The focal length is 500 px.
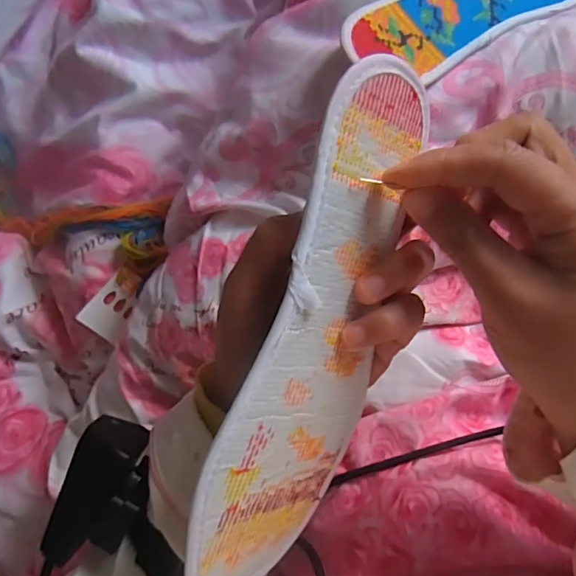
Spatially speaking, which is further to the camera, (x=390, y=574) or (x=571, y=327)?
(x=390, y=574)

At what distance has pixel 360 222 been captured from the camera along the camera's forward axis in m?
0.203

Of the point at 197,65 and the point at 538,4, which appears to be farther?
the point at 197,65

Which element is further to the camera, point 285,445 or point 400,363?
point 400,363

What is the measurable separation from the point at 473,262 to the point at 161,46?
428mm

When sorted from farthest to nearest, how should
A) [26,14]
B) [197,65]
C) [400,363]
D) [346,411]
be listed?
[26,14]
[197,65]
[400,363]
[346,411]

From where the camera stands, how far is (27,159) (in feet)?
1.866

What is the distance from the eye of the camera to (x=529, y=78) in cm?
30.1

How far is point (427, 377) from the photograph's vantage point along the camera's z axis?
0.334 metres

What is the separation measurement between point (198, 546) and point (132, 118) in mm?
403

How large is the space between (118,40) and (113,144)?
102 millimetres

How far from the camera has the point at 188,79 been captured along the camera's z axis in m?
0.504

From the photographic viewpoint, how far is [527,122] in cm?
19.6

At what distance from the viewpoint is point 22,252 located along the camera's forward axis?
556mm

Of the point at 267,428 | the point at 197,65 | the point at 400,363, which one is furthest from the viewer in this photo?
the point at 197,65

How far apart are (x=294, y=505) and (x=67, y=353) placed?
0.381 m

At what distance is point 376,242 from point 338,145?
0.162 feet

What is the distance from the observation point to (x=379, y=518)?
29.5 cm

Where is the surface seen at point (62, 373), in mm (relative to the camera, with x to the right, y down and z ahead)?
(-235, 89, 557)

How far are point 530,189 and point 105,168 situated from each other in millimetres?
412

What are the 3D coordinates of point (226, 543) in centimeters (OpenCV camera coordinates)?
(-2.6, 10.9, 22.1)

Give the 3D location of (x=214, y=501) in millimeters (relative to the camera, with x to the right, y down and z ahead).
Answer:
(-28, 86, 208)

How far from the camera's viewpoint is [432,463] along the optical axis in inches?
12.12
